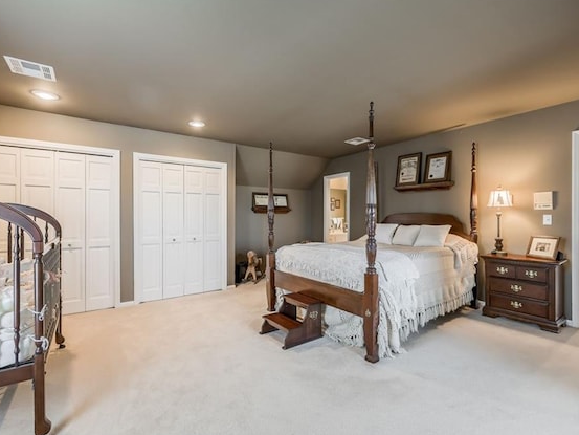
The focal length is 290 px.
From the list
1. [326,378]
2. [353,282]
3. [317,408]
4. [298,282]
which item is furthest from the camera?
[298,282]

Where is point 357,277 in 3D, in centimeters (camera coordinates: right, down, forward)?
(64, 56, 277)

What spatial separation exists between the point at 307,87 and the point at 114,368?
2.98m

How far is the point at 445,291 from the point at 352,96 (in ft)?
7.85

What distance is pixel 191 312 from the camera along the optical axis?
374 centimetres

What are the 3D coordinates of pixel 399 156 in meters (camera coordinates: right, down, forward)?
(1.85, -1.02, 4.96)

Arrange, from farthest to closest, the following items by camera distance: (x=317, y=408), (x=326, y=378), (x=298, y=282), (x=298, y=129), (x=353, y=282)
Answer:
1. (x=298, y=129)
2. (x=298, y=282)
3. (x=353, y=282)
4. (x=326, y=378)
5. (x=317, y=408)

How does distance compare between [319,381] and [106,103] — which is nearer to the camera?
[319,381]

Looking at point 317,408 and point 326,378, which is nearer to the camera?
point 317,408

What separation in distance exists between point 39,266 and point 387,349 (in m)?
2.64

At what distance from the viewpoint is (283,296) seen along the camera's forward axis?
345cm

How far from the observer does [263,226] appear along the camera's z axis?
20.7 feet

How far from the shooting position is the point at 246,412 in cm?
187

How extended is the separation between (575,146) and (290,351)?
3.77 metres

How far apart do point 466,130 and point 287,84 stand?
2.88 meters

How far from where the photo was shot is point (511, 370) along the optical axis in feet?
7.74

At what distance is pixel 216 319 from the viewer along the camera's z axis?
3511mm

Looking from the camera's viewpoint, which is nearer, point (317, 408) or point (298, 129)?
point (317, 408)

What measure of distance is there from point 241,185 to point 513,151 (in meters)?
4.45

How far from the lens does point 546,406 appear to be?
6.34ft

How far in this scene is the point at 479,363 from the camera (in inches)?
97.8

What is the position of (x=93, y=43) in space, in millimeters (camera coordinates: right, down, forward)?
(-1388, -1231, 2051)

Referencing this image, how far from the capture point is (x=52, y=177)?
11.6ft
